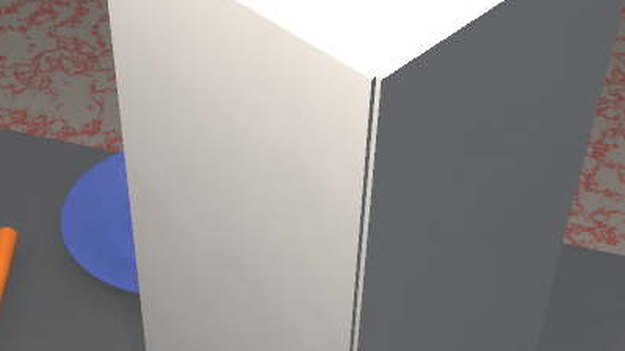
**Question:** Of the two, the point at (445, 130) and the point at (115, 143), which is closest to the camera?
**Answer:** the point at (445, 130)

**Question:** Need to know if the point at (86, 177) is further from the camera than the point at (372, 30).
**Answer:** yep

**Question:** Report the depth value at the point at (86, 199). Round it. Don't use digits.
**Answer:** one hundred forty-three centimetres

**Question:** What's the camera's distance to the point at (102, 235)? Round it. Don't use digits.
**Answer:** one hundred forty centimetres

